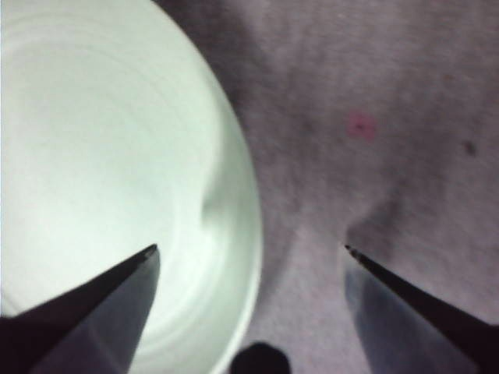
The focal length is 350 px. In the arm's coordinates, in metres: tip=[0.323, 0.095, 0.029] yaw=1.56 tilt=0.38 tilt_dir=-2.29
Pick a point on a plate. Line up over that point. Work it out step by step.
Plate: pixel (125, 157)
Where the gripper would land: (268, 240)
Offset right in the picture ≈ -0.069 m
Offset up in the picture ≈ 0.034 m
Picture right, in the arm's axes = (cos(yaw), sin(yaw)) = (cos(1.56), sin(1.56)) = (0.011, 1.000)
Picture up, in the arm's axes = (-sin(yaw), cos(yaw)) = (-1.000, 0.011)
Move = offset right × picture right + offset up × picture up = -0.069 × (0.011, 1.000) + 0.034 × (-1.000, 0.011) = (-0.035, -0.069) m
Goal = tip + move = (0.323, 0.095) + (-0.035, -0.069) = (0.288, 0.026) m
Length of the move = √((-0.035)² + (-0.069)²) = 0.077 m
Lined up before the move (within 0.02 m)? 0.077 ≥ 0.02, so no
